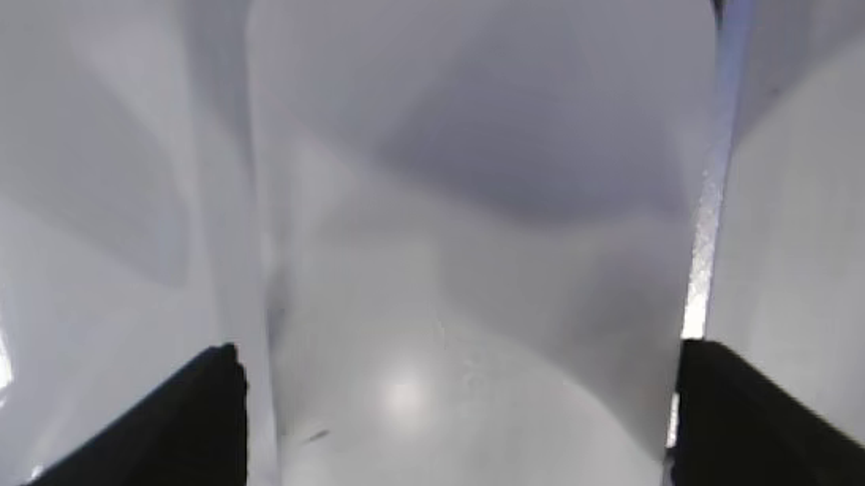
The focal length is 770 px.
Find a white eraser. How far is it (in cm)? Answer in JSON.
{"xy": [478, 195], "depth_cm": 10.7}
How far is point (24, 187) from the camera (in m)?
0.148
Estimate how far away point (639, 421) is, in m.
0.121
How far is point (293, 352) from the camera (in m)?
0.115
